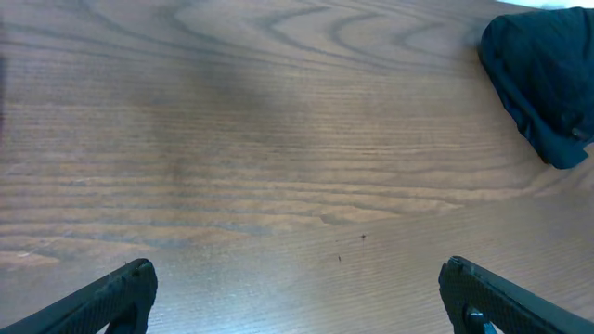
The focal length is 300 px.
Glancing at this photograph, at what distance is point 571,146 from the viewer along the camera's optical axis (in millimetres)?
446

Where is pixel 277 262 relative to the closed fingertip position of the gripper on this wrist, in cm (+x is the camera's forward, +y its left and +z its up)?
(21.1, 2.2, -6.3)

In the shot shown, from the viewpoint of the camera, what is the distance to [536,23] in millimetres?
453

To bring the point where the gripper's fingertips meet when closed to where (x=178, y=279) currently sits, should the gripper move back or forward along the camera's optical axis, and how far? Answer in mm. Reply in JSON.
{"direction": "forward", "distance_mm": 179}

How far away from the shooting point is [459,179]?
0.413m

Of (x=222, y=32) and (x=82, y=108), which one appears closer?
(x=82, y=108)

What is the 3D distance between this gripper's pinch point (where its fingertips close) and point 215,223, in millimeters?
218

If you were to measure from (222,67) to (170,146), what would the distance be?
0.352 ft

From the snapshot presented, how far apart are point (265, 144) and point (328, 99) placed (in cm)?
10.1

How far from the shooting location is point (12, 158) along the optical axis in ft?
0.835

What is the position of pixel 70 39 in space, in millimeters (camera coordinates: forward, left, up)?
(291, 225, 125)

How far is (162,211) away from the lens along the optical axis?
28.4 centimetres

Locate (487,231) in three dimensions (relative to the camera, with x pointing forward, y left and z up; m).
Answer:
(0.408, -0.256, -0.087)

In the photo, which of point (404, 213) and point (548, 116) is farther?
point (548, 116)

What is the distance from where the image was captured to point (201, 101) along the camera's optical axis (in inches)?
12.61

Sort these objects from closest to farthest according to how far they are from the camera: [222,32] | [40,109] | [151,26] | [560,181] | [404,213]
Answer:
[40,109] < [151,26] < [222,32] < [404,213] < [560,181]

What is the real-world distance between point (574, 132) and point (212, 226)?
20.53 inches

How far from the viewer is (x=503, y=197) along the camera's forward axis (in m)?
0.434

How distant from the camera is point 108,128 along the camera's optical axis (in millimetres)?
284

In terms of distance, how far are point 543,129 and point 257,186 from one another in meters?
0.437

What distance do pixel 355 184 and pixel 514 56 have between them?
32.8 cm

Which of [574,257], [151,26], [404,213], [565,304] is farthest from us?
[574,257]

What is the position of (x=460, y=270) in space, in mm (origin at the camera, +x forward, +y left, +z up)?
(85, -46, -29)

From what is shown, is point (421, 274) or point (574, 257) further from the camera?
point (574, 257)

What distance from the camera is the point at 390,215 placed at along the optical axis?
1.192 feet

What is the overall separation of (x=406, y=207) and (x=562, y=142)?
28.3 centimetres

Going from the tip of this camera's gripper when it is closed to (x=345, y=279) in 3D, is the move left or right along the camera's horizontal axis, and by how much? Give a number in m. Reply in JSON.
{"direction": "right", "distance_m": 0.051}
